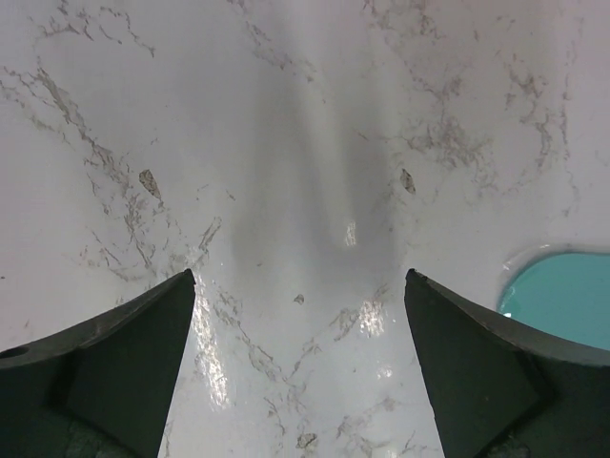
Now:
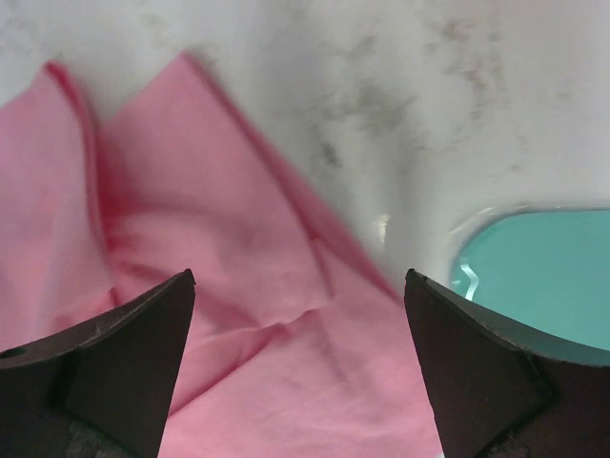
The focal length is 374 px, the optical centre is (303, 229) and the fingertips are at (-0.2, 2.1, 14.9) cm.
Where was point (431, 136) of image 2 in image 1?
[498, 176]
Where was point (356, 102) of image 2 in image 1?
[438, 137]
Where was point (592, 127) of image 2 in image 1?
out of view
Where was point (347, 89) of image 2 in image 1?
[430, 124]
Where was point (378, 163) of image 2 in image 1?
[449, 195]
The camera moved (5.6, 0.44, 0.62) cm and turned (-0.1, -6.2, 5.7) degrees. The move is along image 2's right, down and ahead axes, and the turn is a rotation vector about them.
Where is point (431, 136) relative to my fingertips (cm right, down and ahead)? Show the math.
In image 1: (498, 176)
Lens distortion: small
Without the rotation = (498, 176) rotated by (0.1, 6.2, -5.7) degrees = (546, 149)
Disparity in x = 546 - 431 = 115 px
Pixels from centre = 546 - 303 = 243 px
Depth = (focal length * move right - pixels from centre * move ahead) / disparity = (374 * 5.6 - 243 * 0.62) / 115 = (2094.4 - 150.66) / 115 = 1943.74 / 115 = 16.9 cm
Right of the camera = (x - centre x) * depth / focal length = (431 - 303) * 16.9 / 374 = 5.8 cm
Down from the camera = (y - centre y) * depth / focal length = (136 - 229) * 16.9 / 374 = -4.2 cm
Offset = (right, down, depth) - fingertips = (5.8, -4.2, 16.9) - (-0.2, 2.1, 14.9) = (6.0, -6.3, 2.0) cm
Between the fingers? no
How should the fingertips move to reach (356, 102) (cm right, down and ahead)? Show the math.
In image 1: (438, 137)
Lens distortion: small
Without the rotation = (438, 137) rotated by (0.1, 6.2, -5.7) degrees = (475, 116)
Disparity in x = 475 - 356 = 119 px
Pixels from centre = 475 - 303 = 172 px
Depth = (focal length * move right - pixels from centre * move ahead) / disparity = (374 * 5.6 - 172 * 0.62) / 119 = (2094.4 - 106.64) / 119 = 1987.76 / 119 = 16.7 cm
Right of the camera = (x - centre x) * depth / focal length = (356 - 303) * 16.7 / 374 = 2.4 cm
Down from the camera = (y - centre y) * depth / focal length = (102 - 229) * 16.7 / 374 = -5.7 cm
Offset = (right, down, depth) - fingertips = (2.4, -5.7, 16.7) - (-0.2, 2.1, 14.9) = (2.6, -7.8, 1.8) cm
Between the fingers? no
